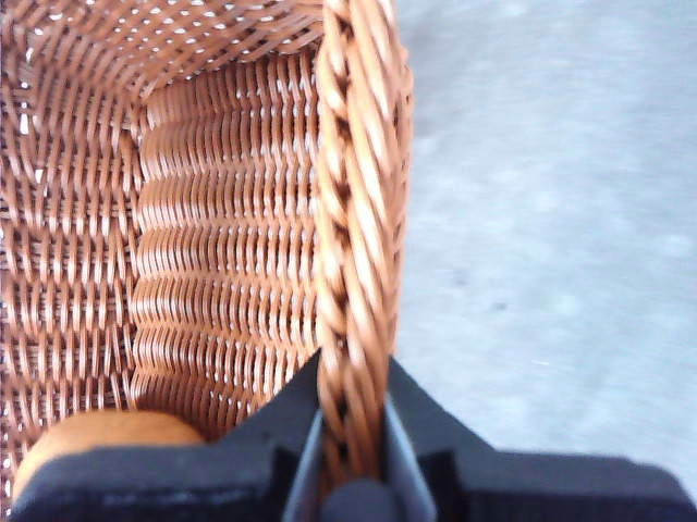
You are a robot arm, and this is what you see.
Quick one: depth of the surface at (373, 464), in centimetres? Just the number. 9.4
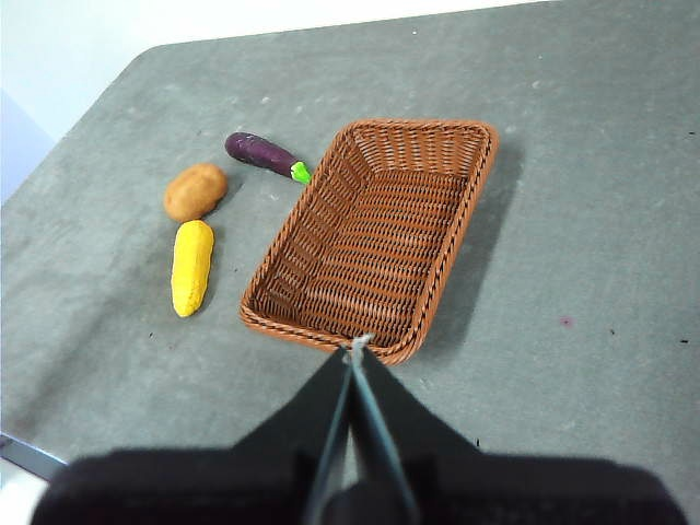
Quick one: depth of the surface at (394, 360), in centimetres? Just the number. 41.2
